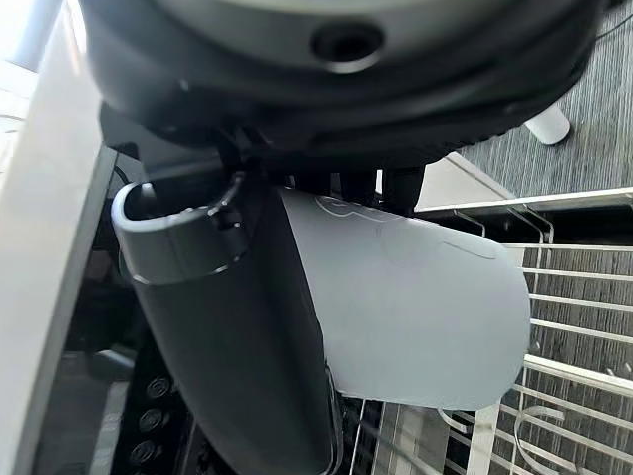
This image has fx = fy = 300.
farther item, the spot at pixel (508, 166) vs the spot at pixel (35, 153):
the spot at pixel (508, 166)
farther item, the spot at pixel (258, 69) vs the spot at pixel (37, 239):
the spot at pixel (37, 239)
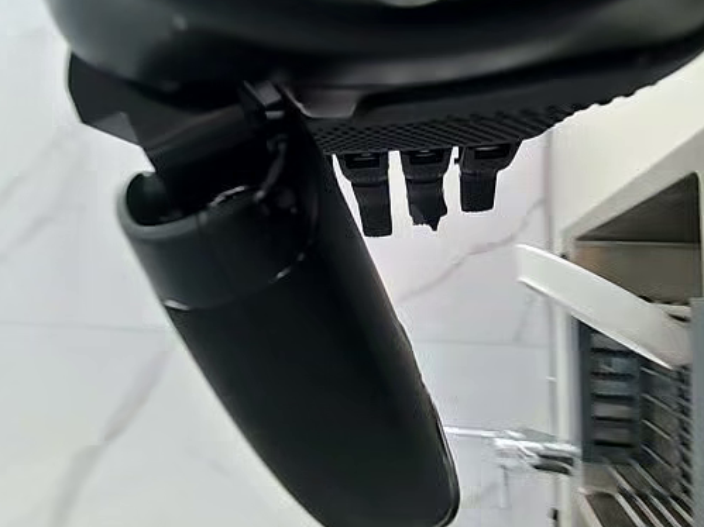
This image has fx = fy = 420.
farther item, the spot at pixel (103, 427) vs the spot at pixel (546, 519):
the spot at pixel (103, 427)
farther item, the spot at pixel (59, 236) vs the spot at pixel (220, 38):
the spot at pixel (59, 236)
